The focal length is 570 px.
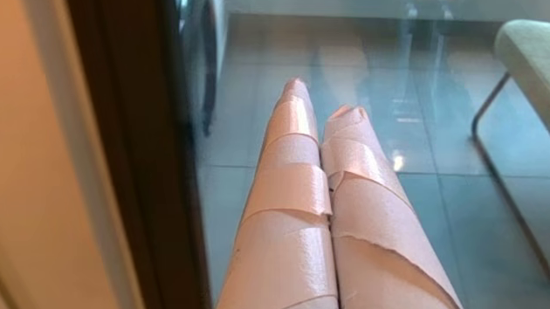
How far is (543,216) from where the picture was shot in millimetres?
941

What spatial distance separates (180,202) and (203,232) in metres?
0.114

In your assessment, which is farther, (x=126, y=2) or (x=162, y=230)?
(x=162, y=230)

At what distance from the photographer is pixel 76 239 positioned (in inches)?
29.14

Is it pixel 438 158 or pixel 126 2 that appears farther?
pixel 438 158

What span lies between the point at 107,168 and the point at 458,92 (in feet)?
1.588

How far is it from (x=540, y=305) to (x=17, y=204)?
0.986 meters

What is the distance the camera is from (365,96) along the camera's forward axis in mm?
776

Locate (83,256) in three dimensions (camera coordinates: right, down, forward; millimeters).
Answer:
(-262, 140, 763)

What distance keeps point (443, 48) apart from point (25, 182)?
1.799ft

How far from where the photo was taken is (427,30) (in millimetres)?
714

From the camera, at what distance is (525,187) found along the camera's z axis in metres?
0.893

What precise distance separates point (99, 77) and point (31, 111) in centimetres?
8.4

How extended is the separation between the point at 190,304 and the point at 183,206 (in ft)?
0.823

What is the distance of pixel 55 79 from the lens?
60.1 cm

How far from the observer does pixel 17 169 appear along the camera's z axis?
0.658 m

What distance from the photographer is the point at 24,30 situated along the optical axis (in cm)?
55.0

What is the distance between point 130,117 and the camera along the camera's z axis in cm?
70.8

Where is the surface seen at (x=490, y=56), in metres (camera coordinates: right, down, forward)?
(0.279, -0.126, 0.735)

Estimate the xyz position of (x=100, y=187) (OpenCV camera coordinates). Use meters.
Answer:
(-0.229, 0.044, 0.736)
